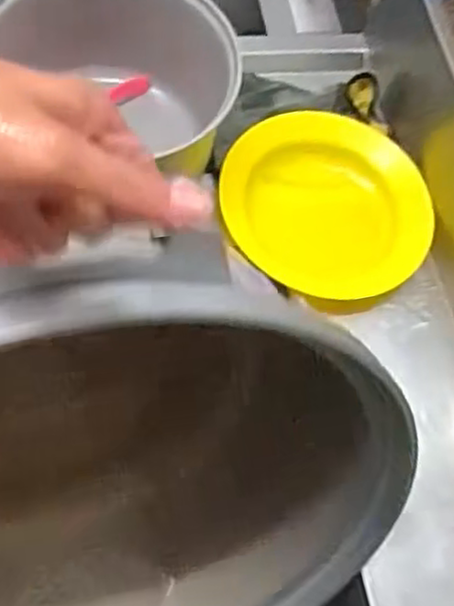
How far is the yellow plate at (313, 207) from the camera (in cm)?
69.9
